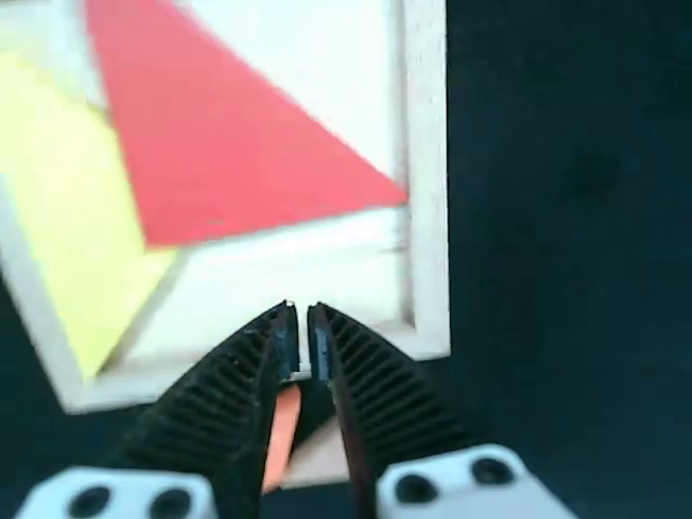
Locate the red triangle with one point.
(227, 151)
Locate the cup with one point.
can't see any cup
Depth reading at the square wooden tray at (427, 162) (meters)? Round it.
0.14 m
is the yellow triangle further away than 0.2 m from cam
no
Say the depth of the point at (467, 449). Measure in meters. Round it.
0.08 m
